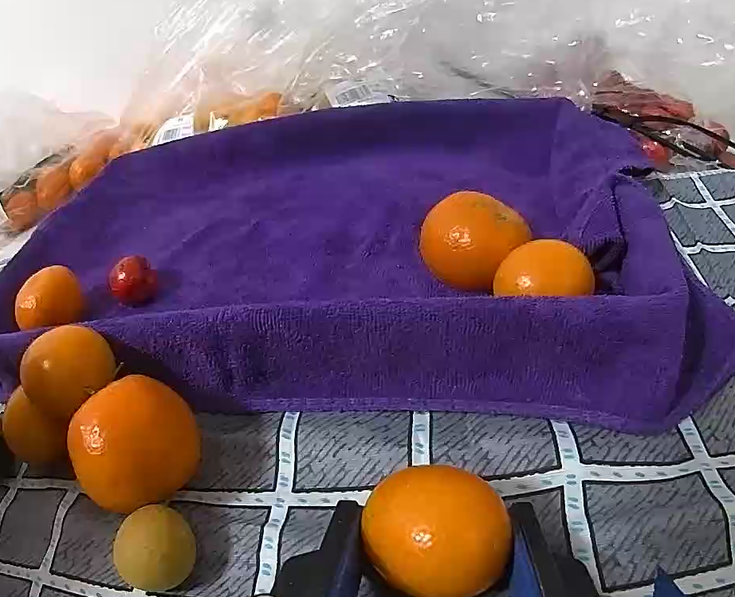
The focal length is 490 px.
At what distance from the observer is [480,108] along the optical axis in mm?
284

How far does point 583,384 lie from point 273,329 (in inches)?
3.61

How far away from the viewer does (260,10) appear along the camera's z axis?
353mm

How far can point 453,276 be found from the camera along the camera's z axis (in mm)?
176

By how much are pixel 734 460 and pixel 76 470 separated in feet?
0.639

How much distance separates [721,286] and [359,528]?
181 millimetres

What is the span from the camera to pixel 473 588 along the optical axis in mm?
89

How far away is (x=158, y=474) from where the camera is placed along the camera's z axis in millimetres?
124

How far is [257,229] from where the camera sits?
0.258m

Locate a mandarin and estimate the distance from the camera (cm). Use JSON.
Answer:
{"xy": [435, 532], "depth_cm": 9.0}

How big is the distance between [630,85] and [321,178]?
0.242m

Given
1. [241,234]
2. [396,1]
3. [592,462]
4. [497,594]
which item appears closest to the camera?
[497,594]

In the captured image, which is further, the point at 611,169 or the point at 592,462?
the point at 611,169

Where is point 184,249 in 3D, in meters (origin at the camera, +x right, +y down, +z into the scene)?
(-0.101, -0.030, 0.258)

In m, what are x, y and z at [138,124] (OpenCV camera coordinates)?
(-0.223, -0.175, 0.419)

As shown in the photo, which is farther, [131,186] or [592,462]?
[131,186]

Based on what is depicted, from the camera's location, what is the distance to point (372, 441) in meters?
0.143

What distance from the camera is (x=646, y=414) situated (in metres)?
0.126
